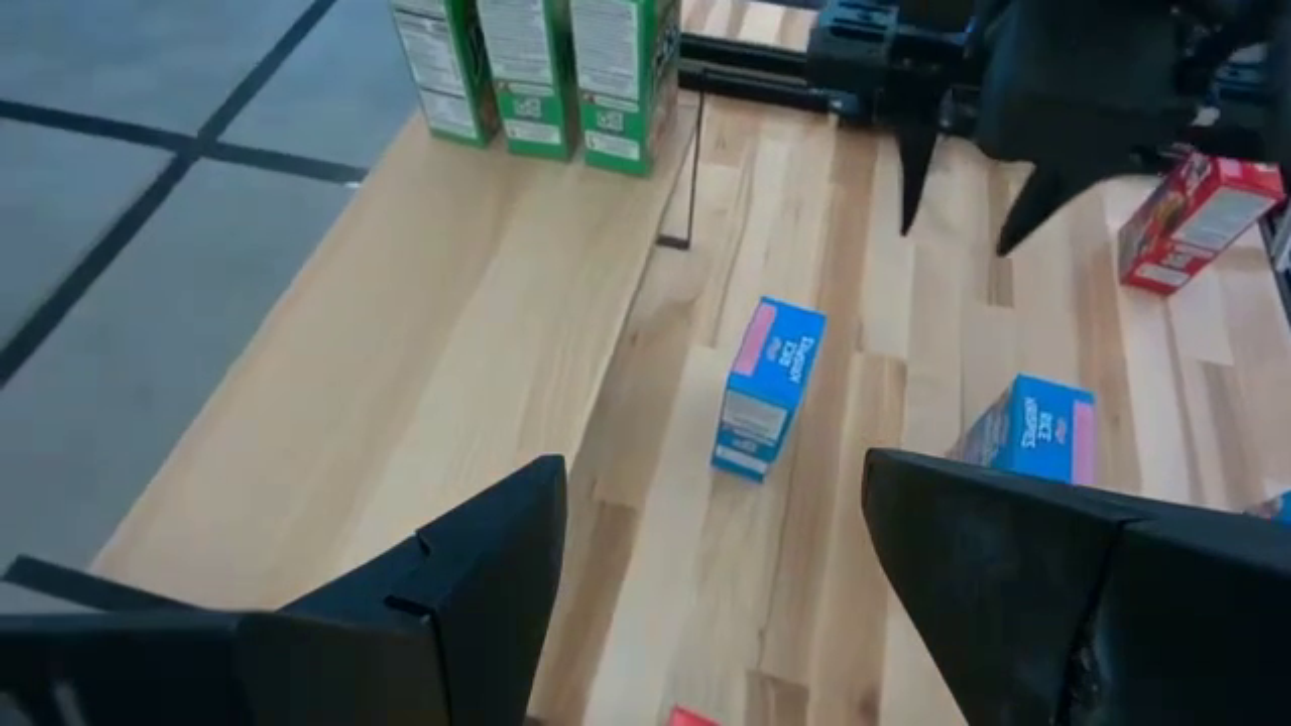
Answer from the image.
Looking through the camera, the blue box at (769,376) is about 15.2 inches away.
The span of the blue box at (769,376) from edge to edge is 1.7 inches.
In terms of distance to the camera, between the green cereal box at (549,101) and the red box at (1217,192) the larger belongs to the red box.
